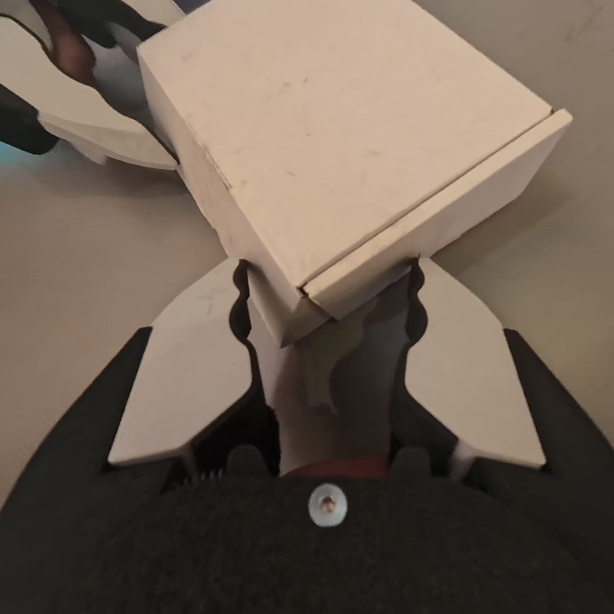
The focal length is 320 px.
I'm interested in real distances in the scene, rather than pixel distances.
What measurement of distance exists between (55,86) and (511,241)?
0.218m

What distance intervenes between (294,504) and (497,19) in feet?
0.825

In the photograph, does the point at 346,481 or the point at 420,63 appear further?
the point at 420,63

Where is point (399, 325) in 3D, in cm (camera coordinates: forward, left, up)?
(14.8, -4.4, -0.7)

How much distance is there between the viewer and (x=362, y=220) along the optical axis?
0.342ft

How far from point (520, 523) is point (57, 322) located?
0.769 feet

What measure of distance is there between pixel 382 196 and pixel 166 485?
9.5 cm

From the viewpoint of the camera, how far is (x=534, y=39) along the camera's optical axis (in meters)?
0.155

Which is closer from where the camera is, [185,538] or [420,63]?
[185,538]

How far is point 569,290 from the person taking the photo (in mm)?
131

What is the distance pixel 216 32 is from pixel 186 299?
0.127 metres

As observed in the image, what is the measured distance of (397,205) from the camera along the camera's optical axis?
0.103 meters

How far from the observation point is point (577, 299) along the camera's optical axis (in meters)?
0.129

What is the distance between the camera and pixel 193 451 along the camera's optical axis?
6.5cm

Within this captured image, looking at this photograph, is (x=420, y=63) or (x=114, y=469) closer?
(x=114, y=469)

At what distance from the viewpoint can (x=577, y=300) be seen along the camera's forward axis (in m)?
0.129

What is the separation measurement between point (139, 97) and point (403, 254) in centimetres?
22.7

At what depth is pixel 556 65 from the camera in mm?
149

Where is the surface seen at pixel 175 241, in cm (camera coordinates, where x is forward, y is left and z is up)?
(19.1, 7.5, 4.0)

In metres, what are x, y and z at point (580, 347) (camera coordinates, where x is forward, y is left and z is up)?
(0.126, -0.115, -0.016)

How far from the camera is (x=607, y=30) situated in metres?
0.145
